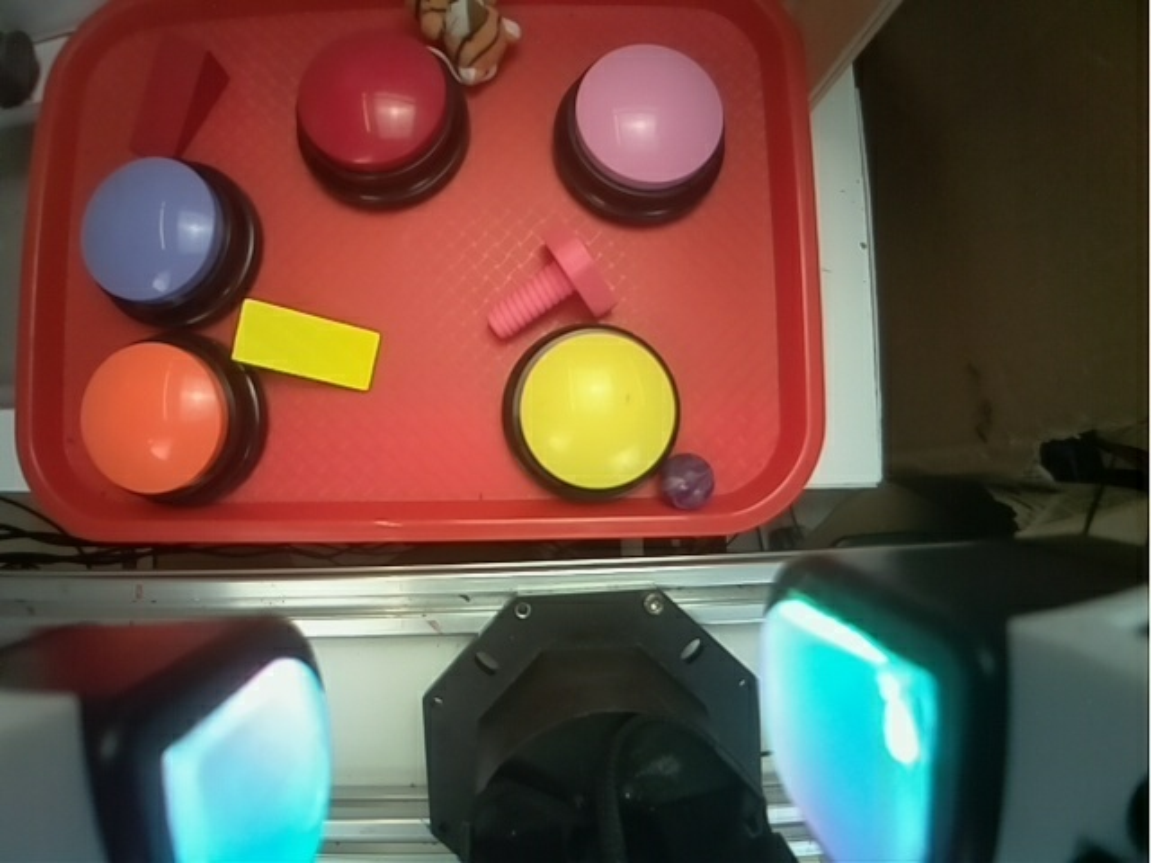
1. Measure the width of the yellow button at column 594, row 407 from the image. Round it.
The yellow button at column 594, row 407: about 8 centimetres.
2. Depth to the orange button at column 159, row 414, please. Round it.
The camera is 26 centimetres from the orange button at column 159, row 414.
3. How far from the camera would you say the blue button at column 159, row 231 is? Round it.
The camera is 26 centimetres from the blue button at column 159, row 231.
